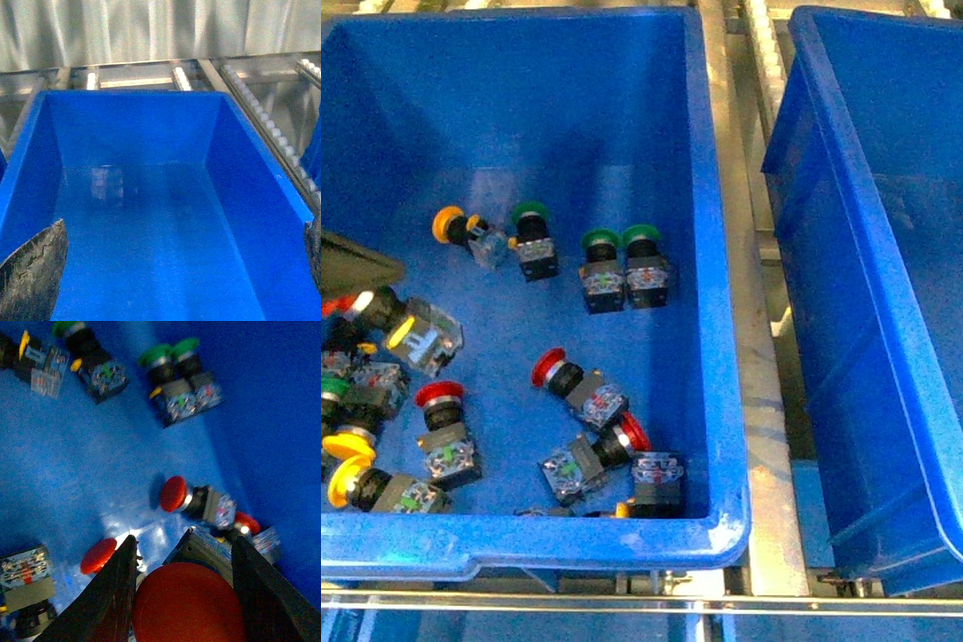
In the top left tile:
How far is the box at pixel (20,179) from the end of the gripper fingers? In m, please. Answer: 0.34 m
